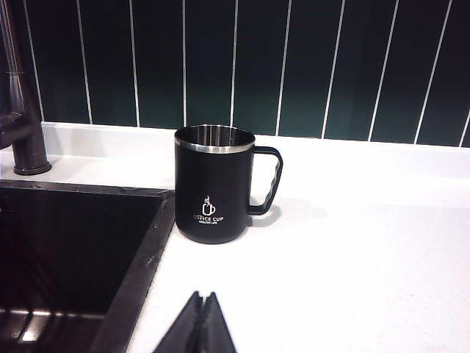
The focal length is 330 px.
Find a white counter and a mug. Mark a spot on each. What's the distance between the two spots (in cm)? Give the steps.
White counter: at (352, 243), depth ≈ 37.4 cm
Mug: at (214, 187), depth ≈ 32.7 cm
Difference in the image plane ≈ 16.5 cm
Depth difference = 37.4 - 32.7 = 4.7 cm
Distance = sqrt(difference in the image plane^2 + depth difference^2) = sqrt(16.5^2 + 4.7^2) = 17.2 cm
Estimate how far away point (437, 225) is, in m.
0.423
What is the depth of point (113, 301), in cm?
27.0
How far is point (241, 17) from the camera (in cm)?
49.6
